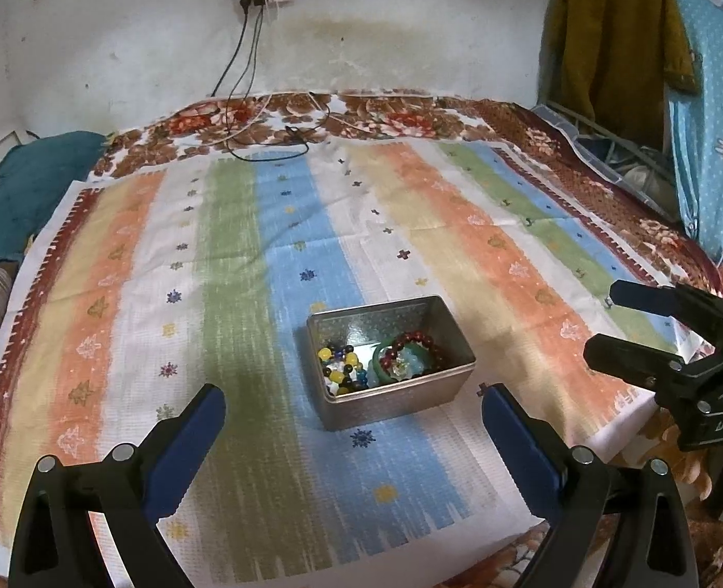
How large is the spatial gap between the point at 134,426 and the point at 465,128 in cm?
111.8

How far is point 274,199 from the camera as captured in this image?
1.805 ft

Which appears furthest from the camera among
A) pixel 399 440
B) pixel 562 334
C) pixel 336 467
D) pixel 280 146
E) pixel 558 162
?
pixel 558 162

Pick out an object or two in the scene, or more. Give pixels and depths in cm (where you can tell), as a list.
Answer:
- striped cloth (243, 289): 39.3 cm
- small metal tin (402, 398): 26.6 cm
- dark red bead bracelet (414, 346)
- brown floral blanket (399, 118): 88.4 cm

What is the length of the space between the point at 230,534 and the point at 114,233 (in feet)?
1.769

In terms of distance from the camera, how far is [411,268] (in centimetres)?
44.3

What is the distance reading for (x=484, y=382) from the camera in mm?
322

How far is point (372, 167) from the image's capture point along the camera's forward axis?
0.667 meters

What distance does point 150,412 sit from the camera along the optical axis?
0.256 metres

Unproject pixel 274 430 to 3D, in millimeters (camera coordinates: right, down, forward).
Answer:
(-80, 126, 268)

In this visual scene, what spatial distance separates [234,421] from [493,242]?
0.479 m

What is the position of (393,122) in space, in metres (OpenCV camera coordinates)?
(0.101, -0.521, 0.870)

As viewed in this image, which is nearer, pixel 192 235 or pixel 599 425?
pixel 599 425

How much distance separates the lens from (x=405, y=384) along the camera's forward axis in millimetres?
253

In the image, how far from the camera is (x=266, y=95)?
0.847 m

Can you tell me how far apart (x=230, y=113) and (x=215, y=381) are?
2.880 feet

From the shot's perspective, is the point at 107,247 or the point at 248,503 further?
the point at 107,247

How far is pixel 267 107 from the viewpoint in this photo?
84.6 cm
